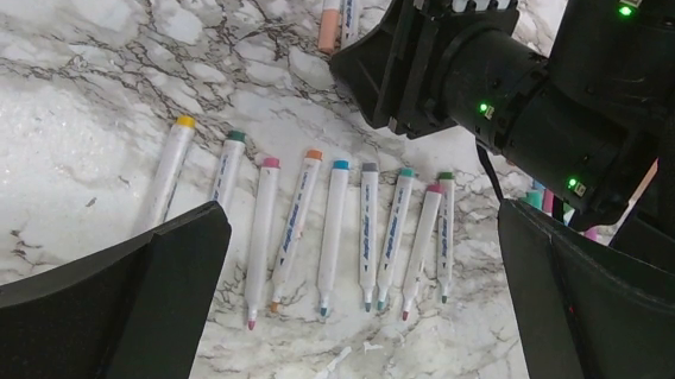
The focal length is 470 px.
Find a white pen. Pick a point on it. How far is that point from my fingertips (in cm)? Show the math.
Where the fingertips would meet: pixel (362, 210), depth ≈ 14.9 cm
White pen: pixel (339, 176), depth ≈ 33.9 cm
Ahead = object depth − fingertip depth = 33.9 − 14.9 = 19.0 cm
Right of the fingertips ≈ -2.6 cm
Down from the fingertips ≈ -0.1 cm
Total distance = √(ahead² + right² + down²) = √(19.0² + (-2.6)² + (-0.1)²) = 19.2 cm
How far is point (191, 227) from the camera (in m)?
0.121
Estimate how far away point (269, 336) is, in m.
0.311
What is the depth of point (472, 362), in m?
0.422
